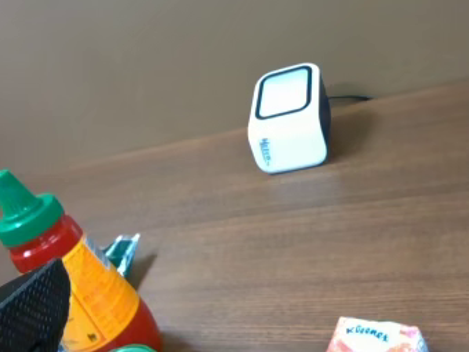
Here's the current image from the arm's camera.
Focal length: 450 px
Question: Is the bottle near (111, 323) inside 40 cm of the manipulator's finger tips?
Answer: Yes

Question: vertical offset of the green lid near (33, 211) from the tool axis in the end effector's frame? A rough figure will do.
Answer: 10 cm down

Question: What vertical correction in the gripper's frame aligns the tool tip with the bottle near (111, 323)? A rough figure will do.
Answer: 18 cm down

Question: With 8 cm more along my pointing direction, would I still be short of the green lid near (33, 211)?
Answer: Yes

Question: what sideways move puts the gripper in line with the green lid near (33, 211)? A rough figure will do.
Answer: 16 cm left

